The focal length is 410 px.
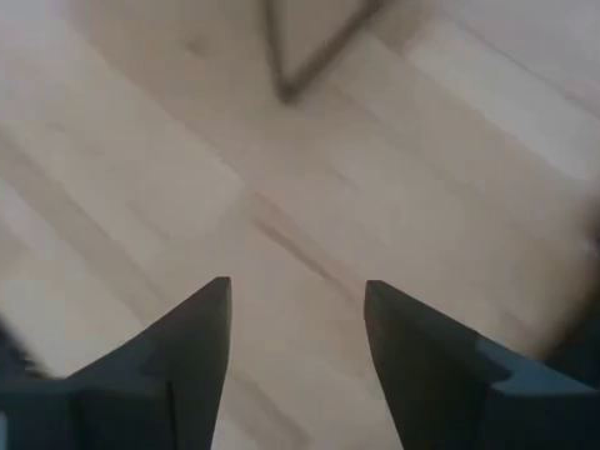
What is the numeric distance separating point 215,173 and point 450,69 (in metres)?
0.18

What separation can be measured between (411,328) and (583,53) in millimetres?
298

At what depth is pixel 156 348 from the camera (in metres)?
0.06

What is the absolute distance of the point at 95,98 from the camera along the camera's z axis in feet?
0.98

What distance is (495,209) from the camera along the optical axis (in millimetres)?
271

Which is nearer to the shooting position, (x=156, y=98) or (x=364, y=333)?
(x=364, y=333)

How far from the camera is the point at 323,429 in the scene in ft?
0.83

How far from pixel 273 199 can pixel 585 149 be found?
0.20 metres

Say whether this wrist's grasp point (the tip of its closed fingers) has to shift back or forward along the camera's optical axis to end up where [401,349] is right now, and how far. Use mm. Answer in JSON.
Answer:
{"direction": "back", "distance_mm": 25}

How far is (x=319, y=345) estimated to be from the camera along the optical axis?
10.25 inches

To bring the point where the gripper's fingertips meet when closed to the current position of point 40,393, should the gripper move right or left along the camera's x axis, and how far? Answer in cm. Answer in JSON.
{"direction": "left", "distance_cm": 2.4}

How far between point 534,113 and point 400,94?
0.09 meters

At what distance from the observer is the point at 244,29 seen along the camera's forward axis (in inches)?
11.86

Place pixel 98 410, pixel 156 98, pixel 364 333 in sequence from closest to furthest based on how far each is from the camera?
pixel 98 410 < pixel 364 333 < pixel 156 98

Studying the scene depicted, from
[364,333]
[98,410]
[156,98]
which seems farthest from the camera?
[156,98]

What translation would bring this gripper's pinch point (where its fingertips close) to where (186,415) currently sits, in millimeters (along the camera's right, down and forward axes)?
(-19, 12, -47)

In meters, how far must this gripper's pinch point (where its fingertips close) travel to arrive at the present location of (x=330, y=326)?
0.16

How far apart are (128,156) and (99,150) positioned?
24 millimetres

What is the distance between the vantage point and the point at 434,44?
292mm

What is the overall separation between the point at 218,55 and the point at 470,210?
208 mm

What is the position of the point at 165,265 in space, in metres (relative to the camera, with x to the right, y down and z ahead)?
(-0.092, 0.028, 0.273)

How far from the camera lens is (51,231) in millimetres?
281

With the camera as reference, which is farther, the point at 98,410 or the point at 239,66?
the point at 239,66

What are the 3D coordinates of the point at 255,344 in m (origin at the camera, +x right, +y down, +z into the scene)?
(-0.029, 0.077, 0.262)

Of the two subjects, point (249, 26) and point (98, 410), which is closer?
point (98, 410)

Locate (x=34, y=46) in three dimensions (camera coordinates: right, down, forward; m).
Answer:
(-0.213, -0.143, 0.308)

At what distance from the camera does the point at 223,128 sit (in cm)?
28.8
